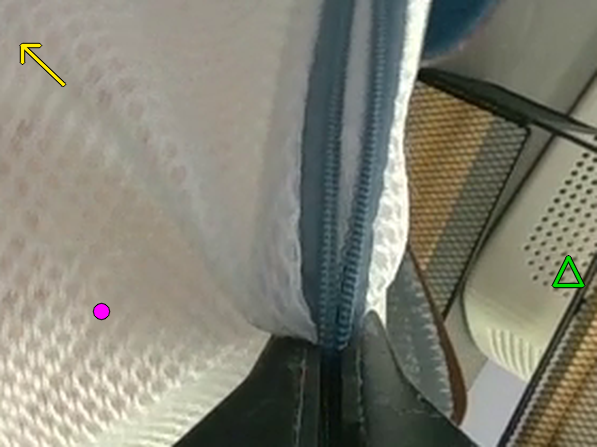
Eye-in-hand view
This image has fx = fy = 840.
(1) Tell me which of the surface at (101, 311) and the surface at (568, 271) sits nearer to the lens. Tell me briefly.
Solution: The surface at (101, 311) is nearer the lens.
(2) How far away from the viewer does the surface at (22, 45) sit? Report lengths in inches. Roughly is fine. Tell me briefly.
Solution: 6 inches or so.
